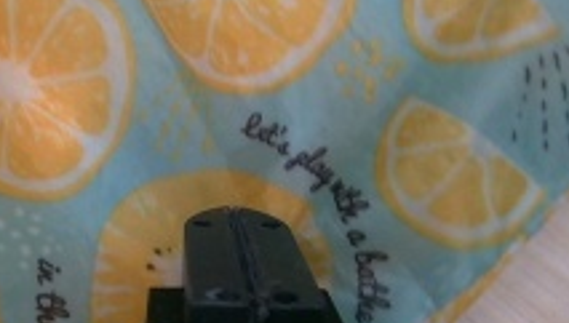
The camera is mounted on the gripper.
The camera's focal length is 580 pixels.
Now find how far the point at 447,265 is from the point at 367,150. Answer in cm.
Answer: About 2.9 centimeters.
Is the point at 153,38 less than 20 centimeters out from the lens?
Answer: Yes.
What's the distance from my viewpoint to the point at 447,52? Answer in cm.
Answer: About 13.1 centimeters.
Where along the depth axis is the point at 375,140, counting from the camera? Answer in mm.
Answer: About 125 millimeters.
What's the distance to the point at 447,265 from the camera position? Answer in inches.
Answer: About 4.9 inches.
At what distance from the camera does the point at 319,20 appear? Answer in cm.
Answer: About 12.5 centimeters.
